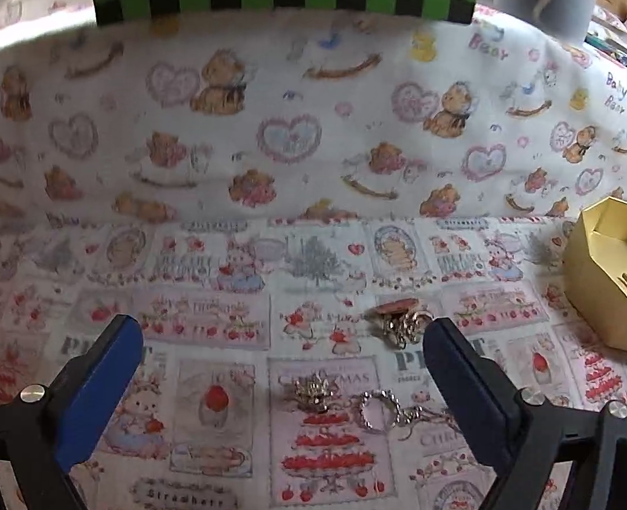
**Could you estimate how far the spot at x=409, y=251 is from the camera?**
Close to 22.6 cm.

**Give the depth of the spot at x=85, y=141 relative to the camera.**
I'd estimate 17.2 cm.

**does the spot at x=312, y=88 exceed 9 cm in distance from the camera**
Yes.

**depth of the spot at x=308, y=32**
It's 14.7 cm away.

